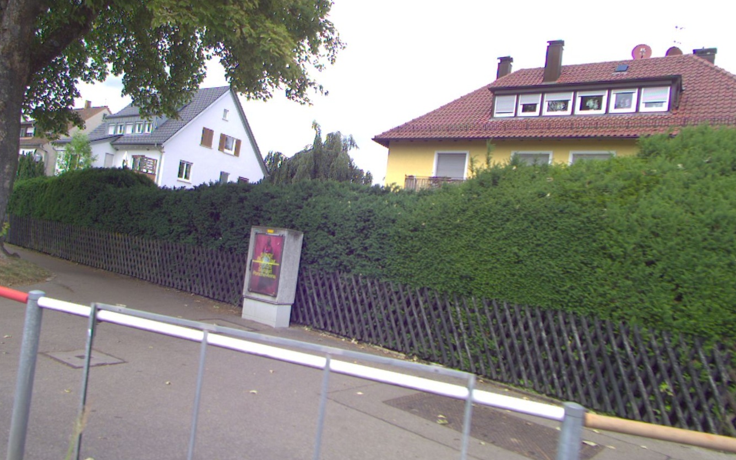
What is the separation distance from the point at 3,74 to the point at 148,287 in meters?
4.58

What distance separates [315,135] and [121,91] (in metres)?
30.0

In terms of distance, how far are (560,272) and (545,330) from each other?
2.16ft

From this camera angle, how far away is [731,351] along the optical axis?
522 centimetres

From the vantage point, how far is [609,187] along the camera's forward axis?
6.21 m

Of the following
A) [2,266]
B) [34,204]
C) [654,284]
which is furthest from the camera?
[34,204]

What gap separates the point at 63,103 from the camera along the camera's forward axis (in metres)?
13.9

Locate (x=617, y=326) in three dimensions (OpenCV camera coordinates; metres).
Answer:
(2.52, 0.95, 5.75)

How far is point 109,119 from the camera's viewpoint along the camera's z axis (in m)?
41.2

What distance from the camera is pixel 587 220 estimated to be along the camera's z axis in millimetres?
6016

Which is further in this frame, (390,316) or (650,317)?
(390,316)

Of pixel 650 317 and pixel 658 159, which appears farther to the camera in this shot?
pixel 658 159

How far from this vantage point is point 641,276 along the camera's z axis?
568 cm

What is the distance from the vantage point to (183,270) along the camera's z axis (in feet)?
34.4

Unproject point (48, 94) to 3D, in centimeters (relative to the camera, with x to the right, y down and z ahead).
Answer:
(-860, -352, 1397)

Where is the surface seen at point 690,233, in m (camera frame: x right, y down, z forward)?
(3.07, 0.04, 5.51)

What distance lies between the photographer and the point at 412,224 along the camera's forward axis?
7.41 meters

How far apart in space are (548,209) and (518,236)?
448 millimetres

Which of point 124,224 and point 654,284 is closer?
point 654,284

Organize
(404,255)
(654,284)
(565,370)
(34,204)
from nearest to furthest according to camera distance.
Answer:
(654,284) → (565,370) → (404,255) → (34,204)

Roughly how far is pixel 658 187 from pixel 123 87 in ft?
47.1

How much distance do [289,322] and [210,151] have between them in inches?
1327

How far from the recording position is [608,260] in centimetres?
590
